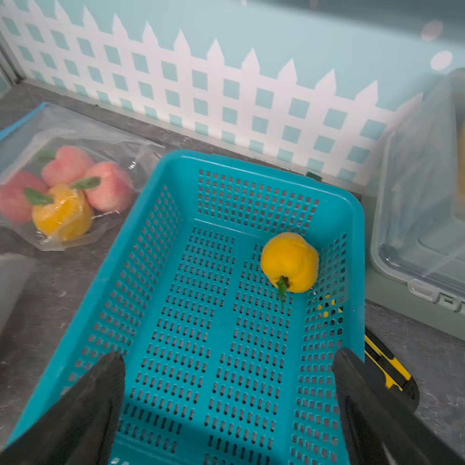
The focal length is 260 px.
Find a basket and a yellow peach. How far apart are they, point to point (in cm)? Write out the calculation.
Basket: at (214, 322), depth ≈ 34.5 cm
Yellow peach: at (291, 260), depth ≈ 32.4 cm
Difference across the image ≈ 12.5 cm
Depth difference = 34.5 - 32.4 = 2.1 cm
Distance = √(difference across the image² + depth difference²) = √(12.5² + 2.1²) = 12.7 cm
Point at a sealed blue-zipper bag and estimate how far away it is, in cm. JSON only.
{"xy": [53, 189], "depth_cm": 36.7}
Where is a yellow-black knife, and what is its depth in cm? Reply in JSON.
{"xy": [388, 367], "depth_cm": 31.3}
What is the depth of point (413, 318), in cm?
34.9
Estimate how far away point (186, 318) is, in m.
0.345
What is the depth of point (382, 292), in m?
0.324
